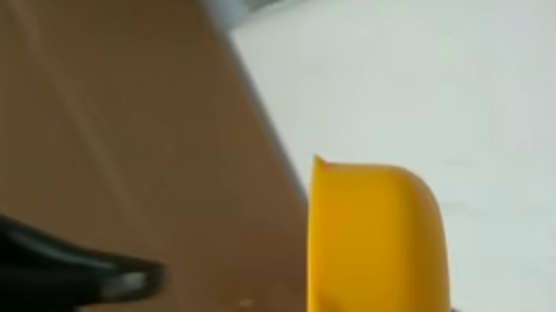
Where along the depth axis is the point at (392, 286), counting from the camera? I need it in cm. 12 cm
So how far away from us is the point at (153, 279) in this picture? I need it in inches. 8 in
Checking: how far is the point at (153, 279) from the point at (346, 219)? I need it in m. 0.10 m
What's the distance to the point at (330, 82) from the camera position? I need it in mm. 705 mm
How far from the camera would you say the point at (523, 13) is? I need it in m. 0.40 m
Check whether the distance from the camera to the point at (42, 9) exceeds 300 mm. Yes
